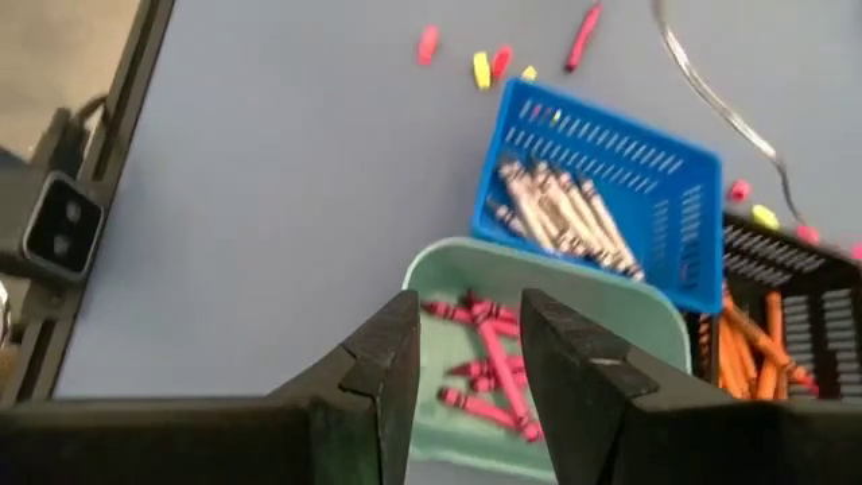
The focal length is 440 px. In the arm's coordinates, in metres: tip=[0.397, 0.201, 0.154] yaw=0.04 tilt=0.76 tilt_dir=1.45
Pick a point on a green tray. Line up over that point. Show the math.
Green tray: pixel (462, 263)
Spot straight below the gripper: (409, 377)
Error right in the image: about 0.024 m
Error up in the image: about 0.057 m
Image right, in the arm's axes = (cos(yaw), sin(yaw)) = (cos(0.04), sin(0.04)) = (0.999, 0.040)
Image up, in the arm's axes = (-sin(yaw), cos(yaw)) = (-0.040, 0.999)
Move = error right * image right + error up * image up = 0.024 * (0.999, 0.040) + 0.057 * (-0.040, 0.999) = (0.022, 0.058) m
Goal = tip + move = (0.397, 0.201) + (0.022, 0.058) = (0.419, 0.259) m
Distance to move = sqrt(0.022^2 + 0.058^2) = 0.062 m
Lined up before moving (within 0.02 m)? 0.062 >= 0.02, so no
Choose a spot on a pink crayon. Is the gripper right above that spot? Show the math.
Pink crayon: pixel (531, 438)
Spot straight below the gripper: (409, 377)
Error right in the image: about 0.069 m
Error up in the image: about -0.033 m
Image right, in the arm's axes = (cos(yaw), sin(yaw)) = (cos(0.04), sin(0.04)) = (0.999, 0.040)
Image up, in the arm's axes = (-sin(yaw), cos(yaw)) = (-0.040, 0.999)
Move = error right * image right + error up * image up = 0.069 * (0.999, 0.040) + (-0.033) * (-0.040, 0.999) = (0.070, -0.030) m
Goal = tip + move = (0.397, 0.201) + (0.070, -0.030) = (0.467, 0.171) m
Distance to move = sqrt(0.070^2 + (-0.030)^2) = 0.076 m
Lined up (within 0.02 m)? 0.076 >= 0.02, so no
